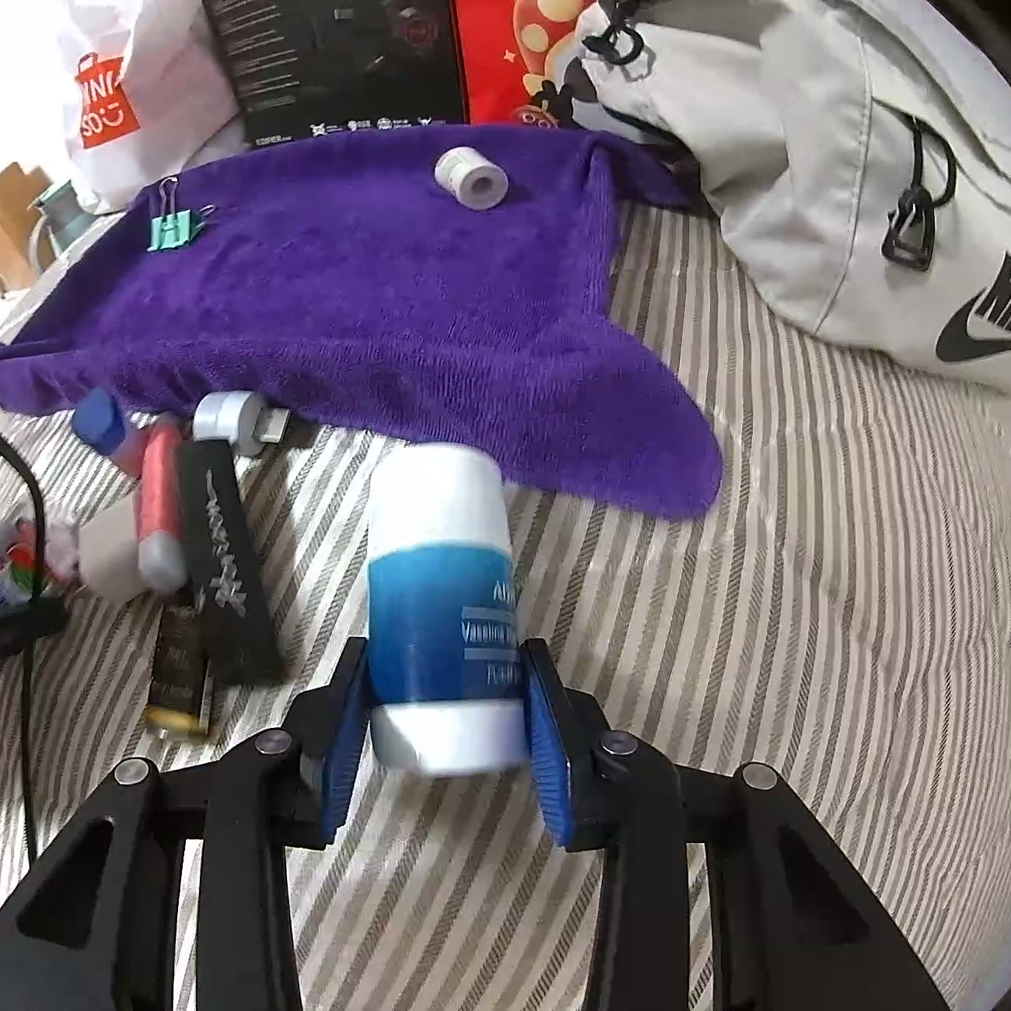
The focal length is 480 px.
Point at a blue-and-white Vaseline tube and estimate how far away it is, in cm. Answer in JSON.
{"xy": [442, 640], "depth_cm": 9.6}
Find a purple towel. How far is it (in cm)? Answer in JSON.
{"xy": [334, 285], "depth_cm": 19.5}
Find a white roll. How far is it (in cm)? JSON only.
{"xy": [464, 169], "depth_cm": 19.1}
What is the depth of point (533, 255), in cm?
18.8
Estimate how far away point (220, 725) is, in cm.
12.4
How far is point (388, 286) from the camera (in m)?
0.189
